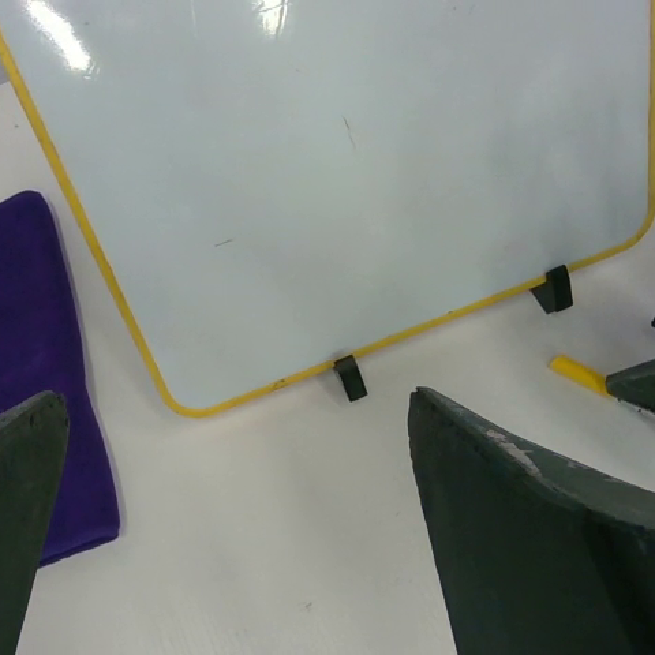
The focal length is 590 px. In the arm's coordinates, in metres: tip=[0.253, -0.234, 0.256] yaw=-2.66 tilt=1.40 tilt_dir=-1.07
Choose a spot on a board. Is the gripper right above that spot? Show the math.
Board: at (340, 163)
Going straight down, the gripper lands at: (284, 554)
Offset right in the image ≈ 0.046 m
Offset up in the image ≈ 0.188 m
Image right, in the arm's axes = (cos(yaw), sin(yaw)) = (cos(-2.66), sin(-2.66)) = (-0.886, -0.463)
Image up, in the arm's axes = (-sin(yaw), cos(yaw)) = (0.463, -0.886)
Move = offset right × image right + offset up × image up = 0.046 × (-0.886, -0.463) + 0.188 × (0.463, -0.886) = (0.046, -0.188) m
Target = tip + move = (0.253, -0.234) + (0.046, -0.188) = (0.299, -0.422) m
Distance to move = √(0.046² + (-0.188)²) = 0.194 m
Lined up (within 0.02 m)? 0.194 ≥ 0.02, so no
